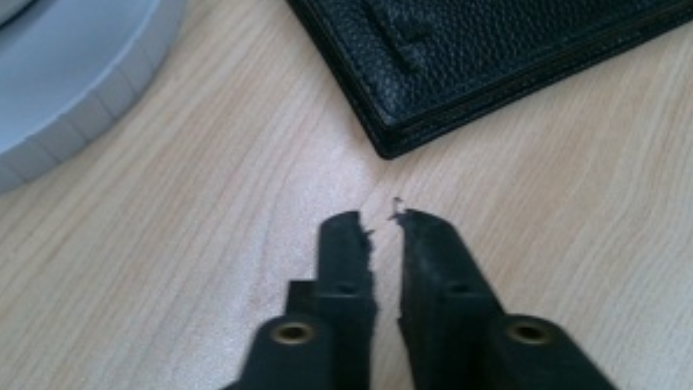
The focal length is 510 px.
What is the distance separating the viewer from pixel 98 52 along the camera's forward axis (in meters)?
0.144

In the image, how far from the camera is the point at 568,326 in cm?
13.0

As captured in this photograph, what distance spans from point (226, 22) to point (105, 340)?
0.105 metres

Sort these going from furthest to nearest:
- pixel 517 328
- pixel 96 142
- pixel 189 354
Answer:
pixel 96 142
pixel 189 354
pixel 517 328

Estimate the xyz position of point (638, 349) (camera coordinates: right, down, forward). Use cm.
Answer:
(7.5, 4.0, 12.9)

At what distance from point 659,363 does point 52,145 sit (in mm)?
171

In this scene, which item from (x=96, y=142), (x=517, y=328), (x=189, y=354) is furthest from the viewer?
(x=96, y=142)

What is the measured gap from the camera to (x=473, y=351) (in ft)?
0.245

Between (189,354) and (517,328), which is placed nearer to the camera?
(517,328)

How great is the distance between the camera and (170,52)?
0.161m

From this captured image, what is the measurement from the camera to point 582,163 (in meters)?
0.150

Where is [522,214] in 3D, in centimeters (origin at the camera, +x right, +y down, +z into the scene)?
(4.9, 0.6, 14.3)

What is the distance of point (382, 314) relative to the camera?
0.121 m

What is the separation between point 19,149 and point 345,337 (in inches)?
4.27

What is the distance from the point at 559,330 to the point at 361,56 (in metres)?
0.095

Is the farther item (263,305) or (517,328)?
(263,305)

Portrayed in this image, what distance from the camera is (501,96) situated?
0.151 meters

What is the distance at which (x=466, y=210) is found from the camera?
0.143 m

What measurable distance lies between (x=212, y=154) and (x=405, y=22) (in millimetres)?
67

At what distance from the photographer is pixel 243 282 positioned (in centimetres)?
13.2

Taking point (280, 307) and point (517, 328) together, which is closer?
point (517, 328)

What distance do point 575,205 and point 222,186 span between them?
100 mm

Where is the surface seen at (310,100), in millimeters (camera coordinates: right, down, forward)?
(-11, -28, 156)
